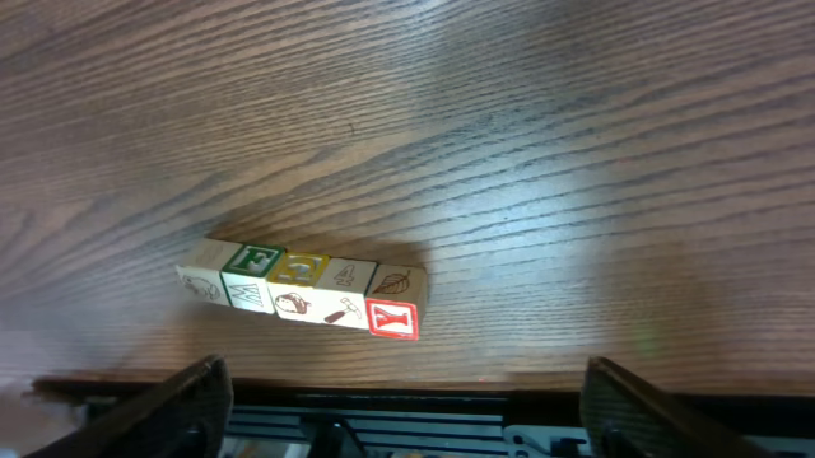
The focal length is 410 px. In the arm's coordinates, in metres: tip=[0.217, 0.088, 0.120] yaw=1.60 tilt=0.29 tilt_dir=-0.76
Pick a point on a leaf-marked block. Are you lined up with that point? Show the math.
Leaf-marked block: at (397, 290)
Spot straight below the gripper: (460, 145)
Offset right in the image ≈ -0.026 m
Offset up in the image ≈ -0.082 m
Image right, in the arm's axes = (cos(yaw), sin(yaw)) = (cos(1.60), sin(1.60)) = (-0.029, 1.000)
Image up, in the arm's axes = (-sin(yaw), cos(yaw)) = (-1.000, -0.029)
Move = offset right × image right + offset up × image up = -0.026 × (-0.029, 1.000) + (-0.082) × (-1.000, -0.029) = (0.083, -0.024) m
New position = tip + move = (0.217, 0.088) + (0.083, -0.024) = (0.300, 0.064) m
Length of the move = √(0.083² + (-0.024)²) = 0.086 m
Lined up (within 0.02 m)? 0.086 ≥ 0.02, so no
